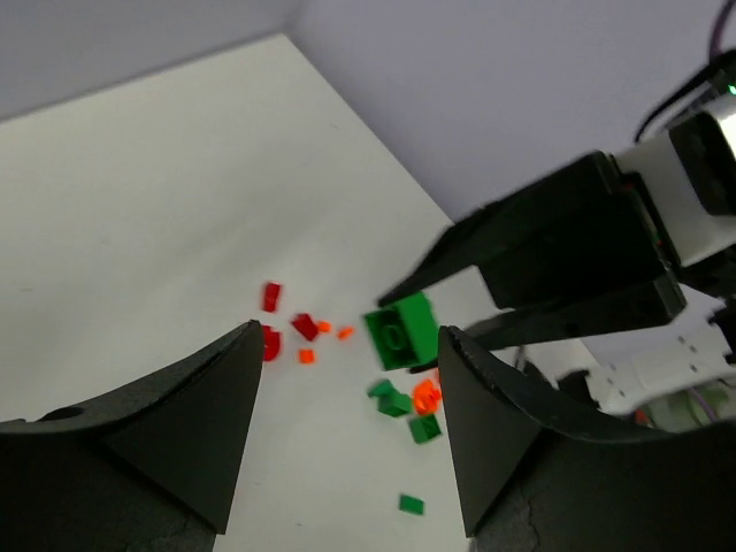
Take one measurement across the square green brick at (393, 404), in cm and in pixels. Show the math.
Real size ~ 4.1 cm
Edge pixels: (378, 404), (412, 404)
Size in pixels = 412 - 378 = 34 px
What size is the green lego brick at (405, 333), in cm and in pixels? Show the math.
Real size ~ 3.2 cm
Edge pixels: (393, 302), (418, 364)
Size in pixels = sqrt((418 - 393)**2 + (364 - 302)**2) = 67 px
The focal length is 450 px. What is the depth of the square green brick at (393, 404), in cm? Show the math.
Distance from the camera = focal length * real size / size in pixels = 450 * 4.1 / 34 = 54.3 cm
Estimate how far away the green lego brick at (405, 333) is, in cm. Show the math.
Distance from the camera = focal length * real size / size in pixels = 450 * 3.2 / 67 = 21.5 cm
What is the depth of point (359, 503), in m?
0.492
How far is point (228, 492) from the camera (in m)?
0.117
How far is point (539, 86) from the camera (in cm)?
71.8
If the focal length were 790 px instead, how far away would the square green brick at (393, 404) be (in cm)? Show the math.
Distance from the camera = focal length * real size / size in pixels = 790 * 4.1 / 34 = 95.3 cm
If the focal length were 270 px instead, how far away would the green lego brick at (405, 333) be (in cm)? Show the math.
Distance from the camera = focal length * real size / size in pixels = 270 * 3.2 / 67 = 12.9 cm
